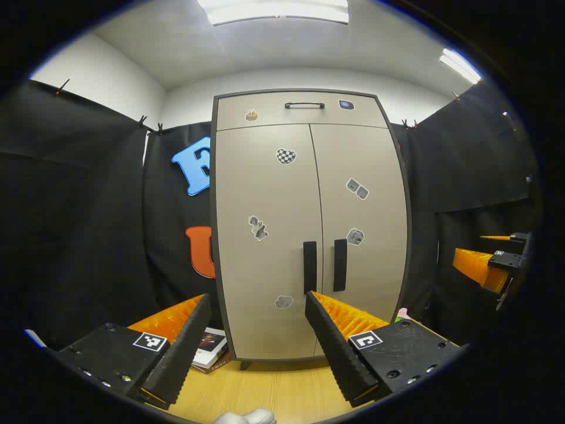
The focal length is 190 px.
Q1. camera distance: the beige shoe cabinet seen at (307,176) less than pixel (164,289)? Return a boolean.
A1. true

Q2. Length of the straight line joining pixel (164,289) and pixel (176,317) (cm)? Round it. Write numbers in words.
A2. ninety-eight centimetres

Q3. Is the distance from the camera to pixel (176,317) smaller than the distance from the camera to pixel (388,313)? Return a boolean.
A3. true

Q4. what depth is pixel (99,205) at
Answer in cm. Round it. Write numbers in words.
A4. fifty-one centimetres

